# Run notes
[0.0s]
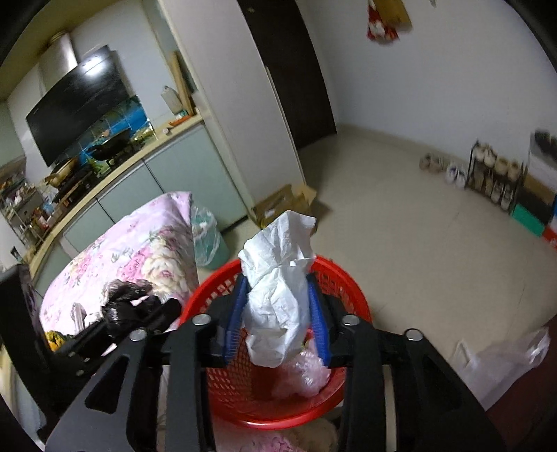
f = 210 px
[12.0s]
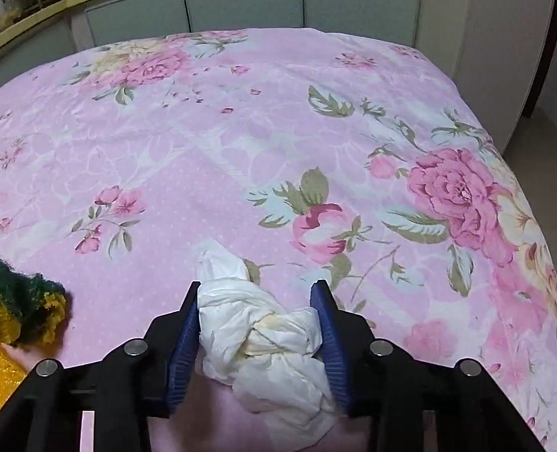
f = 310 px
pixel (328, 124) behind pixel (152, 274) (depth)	0.06 metres.
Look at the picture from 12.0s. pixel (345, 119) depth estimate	0.19 metres.
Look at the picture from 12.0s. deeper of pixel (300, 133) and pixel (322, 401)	Pixel (300, 133).
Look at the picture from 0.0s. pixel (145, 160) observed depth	0.94 metres.
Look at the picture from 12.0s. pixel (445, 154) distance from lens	0.17 metres.
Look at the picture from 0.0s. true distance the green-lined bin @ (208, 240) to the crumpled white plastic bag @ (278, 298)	1.04 metres.
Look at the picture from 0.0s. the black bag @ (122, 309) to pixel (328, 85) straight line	2.36 metres.
